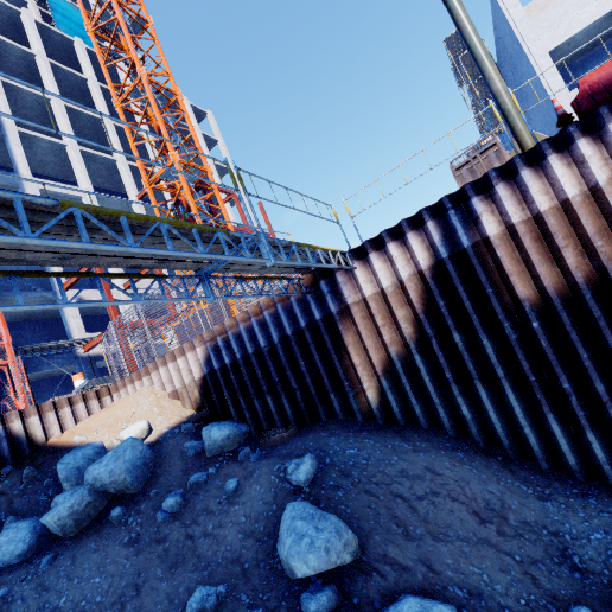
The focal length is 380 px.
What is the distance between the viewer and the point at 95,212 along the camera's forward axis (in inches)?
152

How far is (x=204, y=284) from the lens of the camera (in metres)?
6.92

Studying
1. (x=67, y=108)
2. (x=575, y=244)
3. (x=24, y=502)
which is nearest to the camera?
(x=575, y=244)

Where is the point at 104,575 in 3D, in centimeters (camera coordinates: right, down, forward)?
(-375, 505, 699)

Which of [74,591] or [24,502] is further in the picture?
[24,502]

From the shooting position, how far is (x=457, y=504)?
6937 millimetres

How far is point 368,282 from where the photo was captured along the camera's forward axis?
936 centimetres

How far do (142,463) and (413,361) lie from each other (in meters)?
7.25

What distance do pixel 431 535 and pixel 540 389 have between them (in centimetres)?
364

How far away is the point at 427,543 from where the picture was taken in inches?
246

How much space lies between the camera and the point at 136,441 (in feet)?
32.2

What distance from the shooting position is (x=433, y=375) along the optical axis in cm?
872

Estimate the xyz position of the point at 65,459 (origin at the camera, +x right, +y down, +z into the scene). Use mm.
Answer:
(-6638, 4260, 10456)

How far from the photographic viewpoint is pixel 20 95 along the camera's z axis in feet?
91.7

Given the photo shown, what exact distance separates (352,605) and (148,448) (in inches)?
267

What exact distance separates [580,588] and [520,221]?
21.0ft

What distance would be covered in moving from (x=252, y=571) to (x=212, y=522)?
1.61m

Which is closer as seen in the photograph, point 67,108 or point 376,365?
point 376,365

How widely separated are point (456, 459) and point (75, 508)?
8.43m

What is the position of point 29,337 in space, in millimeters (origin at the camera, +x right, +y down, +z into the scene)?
(-17713, 2047, 24457)

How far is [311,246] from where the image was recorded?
7726 mm

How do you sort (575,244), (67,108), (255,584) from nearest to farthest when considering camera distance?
(255,584) → (575,244) → (67,108)

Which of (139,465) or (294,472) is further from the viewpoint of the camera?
(139,465)
